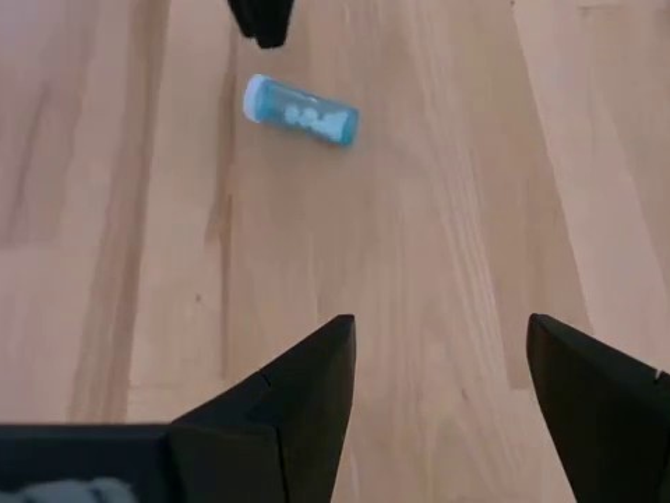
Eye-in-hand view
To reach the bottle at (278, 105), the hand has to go left.
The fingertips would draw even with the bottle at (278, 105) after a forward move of 17.9 cm.
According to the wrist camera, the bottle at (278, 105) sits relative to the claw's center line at 4.4 cm up.
